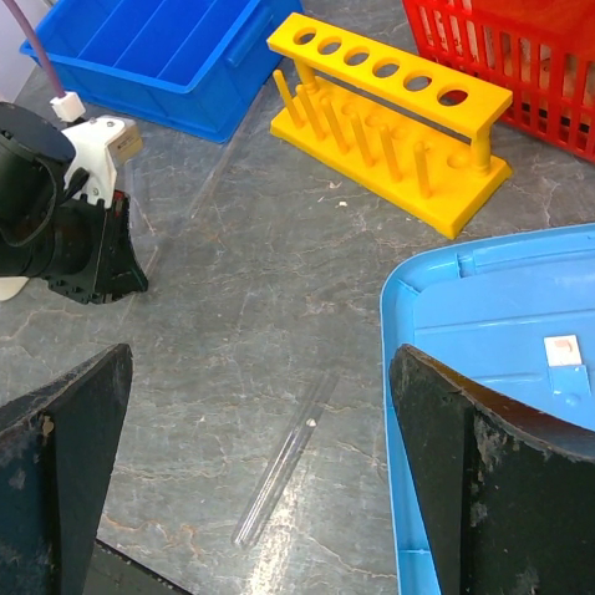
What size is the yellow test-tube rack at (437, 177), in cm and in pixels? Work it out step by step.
Physical size ~ 22.1 cm
Edges: (278, 87), (509, 175)
Size in pixels = sqrt((509 - 278)**2 + (175 - 87)**2) = 247 px
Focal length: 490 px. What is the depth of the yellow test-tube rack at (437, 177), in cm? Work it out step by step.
Distance from the camera = focal length * physical size / size in pixels = 490 * 22.1 / 247 = 43.8 cm
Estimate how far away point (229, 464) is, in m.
0.40
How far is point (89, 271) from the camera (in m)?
0.40
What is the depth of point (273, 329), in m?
0.43
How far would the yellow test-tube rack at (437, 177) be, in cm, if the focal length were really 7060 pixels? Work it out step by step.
Distance from the camera = focal length * physical size / size in pixels = 7060 * 22.1 / 247 = 631.7 cm
